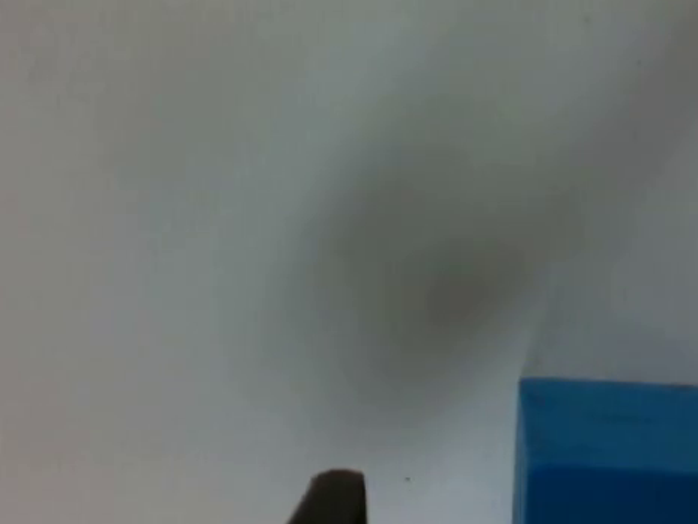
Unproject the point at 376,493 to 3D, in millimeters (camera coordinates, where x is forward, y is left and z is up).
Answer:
(171, -5, -44)

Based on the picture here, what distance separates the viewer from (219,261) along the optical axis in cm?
17.2

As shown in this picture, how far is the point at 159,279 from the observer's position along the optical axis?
174 mm

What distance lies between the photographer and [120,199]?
174 mm

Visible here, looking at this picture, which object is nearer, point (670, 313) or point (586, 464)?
point (586, 464)

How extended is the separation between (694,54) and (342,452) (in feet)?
0.314

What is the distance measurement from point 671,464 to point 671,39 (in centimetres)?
7.8

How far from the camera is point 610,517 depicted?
11.9 centimetres

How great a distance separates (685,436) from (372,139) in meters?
0.075

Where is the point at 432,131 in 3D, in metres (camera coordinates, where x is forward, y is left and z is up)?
(0.165, -0.015, 0.024)

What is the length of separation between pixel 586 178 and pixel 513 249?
0.059 ft

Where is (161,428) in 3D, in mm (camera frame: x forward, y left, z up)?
(176, 36, -32)

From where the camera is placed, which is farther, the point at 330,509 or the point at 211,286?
the point at 211,286

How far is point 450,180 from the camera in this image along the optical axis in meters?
0.165

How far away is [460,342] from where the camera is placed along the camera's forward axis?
0.549 ft

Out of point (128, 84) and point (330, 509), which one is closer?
point (330, 509)

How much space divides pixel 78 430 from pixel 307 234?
0.192ft

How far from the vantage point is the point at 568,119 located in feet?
0.531

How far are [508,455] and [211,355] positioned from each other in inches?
2.31

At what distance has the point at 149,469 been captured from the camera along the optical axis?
6.97 inches

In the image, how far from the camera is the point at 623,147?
161 millimetres
